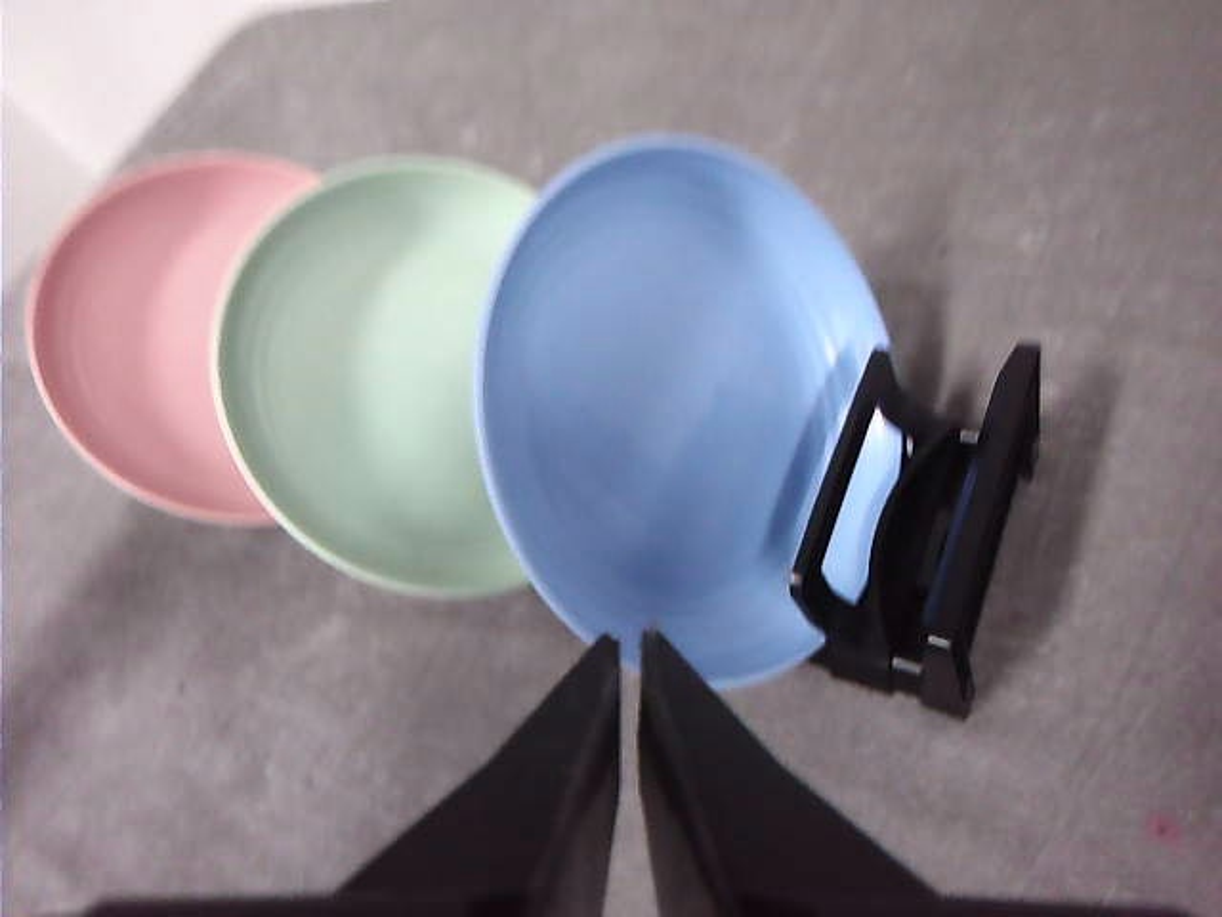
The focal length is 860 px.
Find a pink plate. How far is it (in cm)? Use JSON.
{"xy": [125, 295], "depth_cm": 44.3}
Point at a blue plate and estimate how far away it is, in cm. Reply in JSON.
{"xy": [684, 325], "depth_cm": 33.9}
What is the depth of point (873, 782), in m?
0.32
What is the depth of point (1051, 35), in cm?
48.6
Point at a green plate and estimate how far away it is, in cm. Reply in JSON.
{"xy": [354, 304], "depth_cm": 38.7}
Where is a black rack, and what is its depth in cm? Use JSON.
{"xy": [905, 635], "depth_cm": 32.9}
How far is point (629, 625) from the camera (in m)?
0.30
